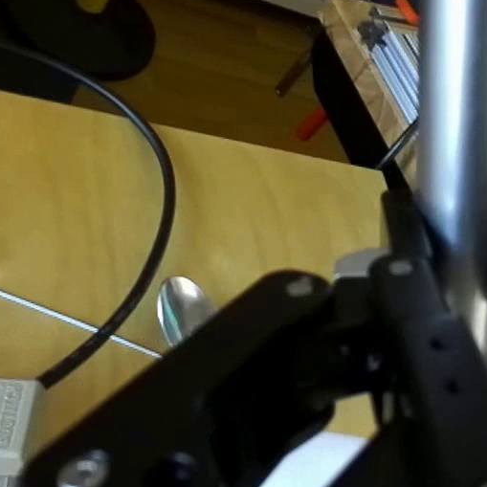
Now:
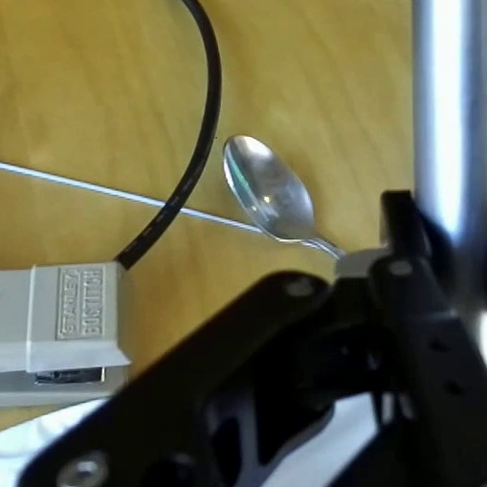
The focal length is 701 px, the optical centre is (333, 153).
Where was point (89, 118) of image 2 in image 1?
[47, 244]
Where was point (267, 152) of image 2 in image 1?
[200, 295]
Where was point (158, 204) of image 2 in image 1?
[91, 329]
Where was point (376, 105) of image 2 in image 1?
[312, 262]
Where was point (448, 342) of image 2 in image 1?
on the gripper
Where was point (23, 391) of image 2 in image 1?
out of view
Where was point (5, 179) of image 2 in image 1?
out of view
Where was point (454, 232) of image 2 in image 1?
moved
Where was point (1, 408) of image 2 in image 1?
out of view
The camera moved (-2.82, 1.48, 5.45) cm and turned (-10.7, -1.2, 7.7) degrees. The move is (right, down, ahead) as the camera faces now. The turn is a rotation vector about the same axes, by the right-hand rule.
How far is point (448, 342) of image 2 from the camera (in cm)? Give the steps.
Same point in image 1: it moves with the camera, so can't triangulate
Estimated depth ≈ 9.8 cm
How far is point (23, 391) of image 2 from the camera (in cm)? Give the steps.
Same point in image 1: out of view, so can't triangulate
Estimated depth ≈ 25.6 cm
